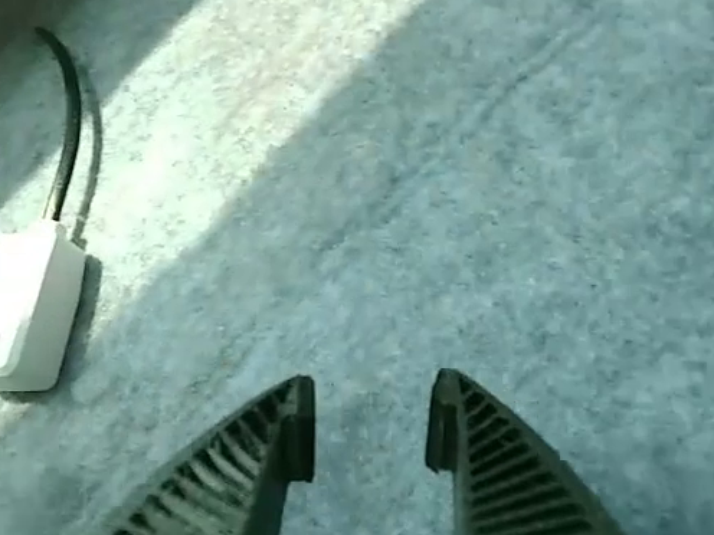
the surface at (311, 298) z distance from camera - 18.4 cm
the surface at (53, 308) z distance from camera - 20.7 cm
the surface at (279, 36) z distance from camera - 23.7 cm
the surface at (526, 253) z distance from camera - 16.5 cm
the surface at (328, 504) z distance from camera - 15.7 cm
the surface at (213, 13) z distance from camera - 25.7 cm
